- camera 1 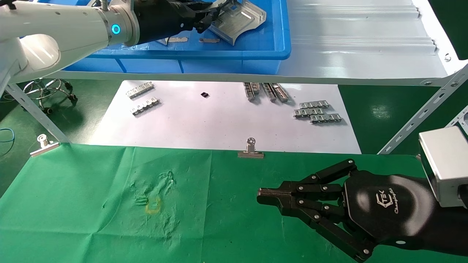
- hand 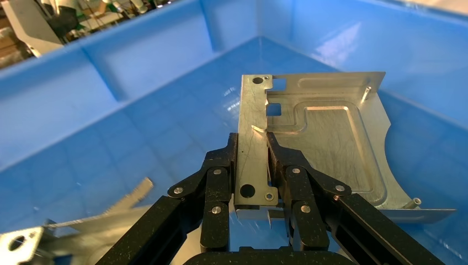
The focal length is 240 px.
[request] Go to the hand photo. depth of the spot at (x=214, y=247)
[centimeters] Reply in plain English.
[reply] 8.0 cm.
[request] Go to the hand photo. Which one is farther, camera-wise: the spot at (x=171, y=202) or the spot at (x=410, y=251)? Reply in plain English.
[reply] The spot at (x=171, y=202), by depth.
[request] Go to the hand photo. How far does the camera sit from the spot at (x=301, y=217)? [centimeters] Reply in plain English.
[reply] 9.1 cm or so.
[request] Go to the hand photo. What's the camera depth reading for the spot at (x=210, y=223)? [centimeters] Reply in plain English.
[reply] About 8.9 cm from the camera.
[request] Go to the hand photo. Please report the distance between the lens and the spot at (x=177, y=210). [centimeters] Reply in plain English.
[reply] It's about 9.9 cm away.
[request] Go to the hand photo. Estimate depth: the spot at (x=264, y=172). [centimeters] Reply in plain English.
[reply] Roughly 14.4 cm.
